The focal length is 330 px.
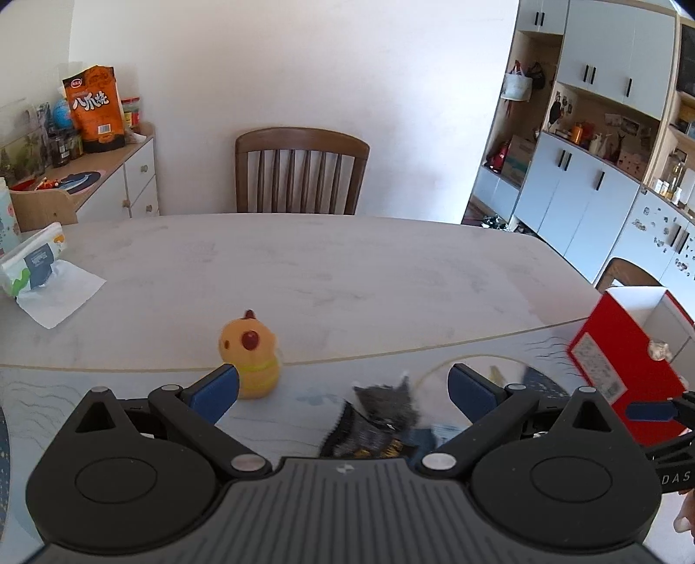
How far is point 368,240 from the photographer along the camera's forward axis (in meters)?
0.505

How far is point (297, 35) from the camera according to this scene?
31.10 inches

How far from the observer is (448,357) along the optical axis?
0.336 meters

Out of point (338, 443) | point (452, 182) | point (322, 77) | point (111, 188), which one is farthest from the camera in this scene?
point (452, 182)

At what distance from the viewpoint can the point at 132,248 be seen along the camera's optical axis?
394mm

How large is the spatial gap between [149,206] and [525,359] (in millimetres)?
1073

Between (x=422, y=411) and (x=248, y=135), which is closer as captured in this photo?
(x=422, y=411)

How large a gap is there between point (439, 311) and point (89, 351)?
40.7 centimetres

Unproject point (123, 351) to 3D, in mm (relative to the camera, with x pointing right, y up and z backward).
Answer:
(-219, -61, -264)

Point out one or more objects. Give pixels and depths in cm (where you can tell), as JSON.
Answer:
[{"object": "wooden chair", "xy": [302, 169], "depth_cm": 108.9}, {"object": "tissue pack", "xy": [34, 260]}, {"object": "pale desk", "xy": [347, 268], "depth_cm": 43.5}, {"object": "yellow toy", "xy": [251, 353], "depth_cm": 22.4}]

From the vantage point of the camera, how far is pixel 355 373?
0.302 m

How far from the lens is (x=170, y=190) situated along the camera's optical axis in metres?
1.004

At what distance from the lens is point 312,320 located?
0.348 meters

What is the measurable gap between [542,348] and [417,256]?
0.762 ft

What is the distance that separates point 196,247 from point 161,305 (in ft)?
0.394

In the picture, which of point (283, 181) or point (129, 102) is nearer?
point (129, 102)

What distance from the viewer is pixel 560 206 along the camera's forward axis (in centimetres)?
199.5

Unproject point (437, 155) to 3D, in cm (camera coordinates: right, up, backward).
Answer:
(37.6, 54.1, -119.9)
